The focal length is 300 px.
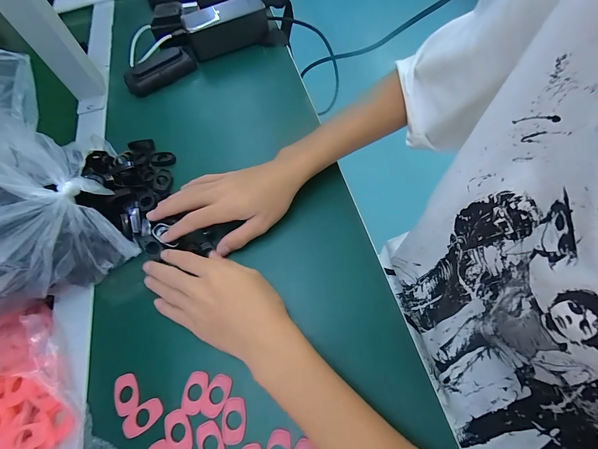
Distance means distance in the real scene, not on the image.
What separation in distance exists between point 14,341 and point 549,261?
44.8 centimetres

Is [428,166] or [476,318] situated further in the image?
[428,166]

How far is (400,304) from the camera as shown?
423 mm

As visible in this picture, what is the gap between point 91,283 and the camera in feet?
1.015

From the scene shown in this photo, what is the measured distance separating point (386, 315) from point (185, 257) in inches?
8.36

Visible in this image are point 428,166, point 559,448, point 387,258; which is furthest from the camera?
point 428,166

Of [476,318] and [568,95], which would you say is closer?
[568,95]

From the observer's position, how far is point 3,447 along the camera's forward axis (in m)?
0.229

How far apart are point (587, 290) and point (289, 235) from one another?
0.785 ft

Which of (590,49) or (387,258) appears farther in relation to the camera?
(387,258)

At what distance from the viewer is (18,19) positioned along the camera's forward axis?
359mm

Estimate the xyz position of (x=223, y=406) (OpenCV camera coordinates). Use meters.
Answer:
(-0.063, 0.152, 0.250)

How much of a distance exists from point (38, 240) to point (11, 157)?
3.22 inches

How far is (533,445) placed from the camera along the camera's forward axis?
0.269 m

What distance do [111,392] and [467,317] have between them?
1.106ft

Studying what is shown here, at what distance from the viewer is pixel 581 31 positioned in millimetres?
170

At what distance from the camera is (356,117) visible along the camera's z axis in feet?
1.123

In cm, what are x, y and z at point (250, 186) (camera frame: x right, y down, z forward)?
(-5.1, -4.0, 31.1)

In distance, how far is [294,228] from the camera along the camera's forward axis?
0.333 metres

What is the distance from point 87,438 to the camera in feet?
0.792

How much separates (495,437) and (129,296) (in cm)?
39.7

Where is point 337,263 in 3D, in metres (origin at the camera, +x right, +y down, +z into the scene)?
(0.044, 0.044, 0.333)

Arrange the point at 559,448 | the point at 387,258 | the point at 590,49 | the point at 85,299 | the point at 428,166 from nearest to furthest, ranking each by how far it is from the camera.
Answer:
the point at 590,49, the point at 559,448, the point at 85,299, the point at 387,258, the point at 428,166
